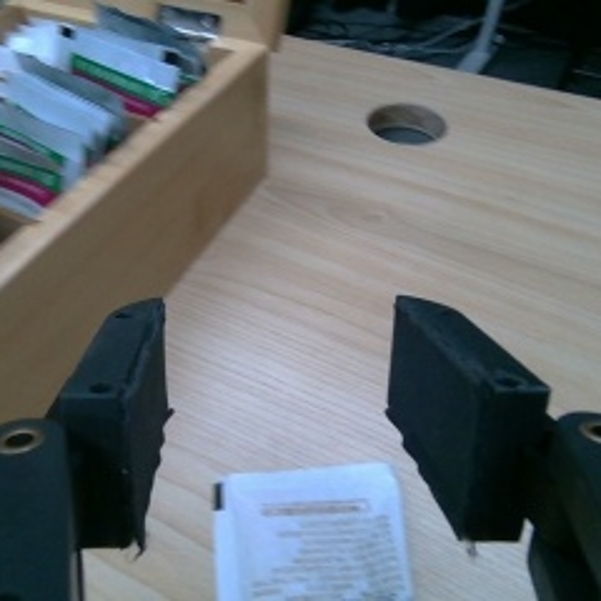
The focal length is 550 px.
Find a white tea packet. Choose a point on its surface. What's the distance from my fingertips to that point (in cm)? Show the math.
Where the fingertips would meet: pixel (277, 342), depth: about 11.2 cm
White tea packet: pixel (311, 532), depth: about 18.2 cm
Ahead = object depth - fingertip depth = 18.2 - 11.2 = 7.0 cm
Right of the fingertips: about 1.7 cm
Down from the fingertips: about 6.9 cm
Total distance = sqrt(ahead^2 + right^2 + down^2) = sqrt(7.0^2 + 1.7^2 + 6.9^2) = 10.0 cm
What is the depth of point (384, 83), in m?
0.38
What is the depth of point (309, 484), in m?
0.19
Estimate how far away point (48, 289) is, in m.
0.18
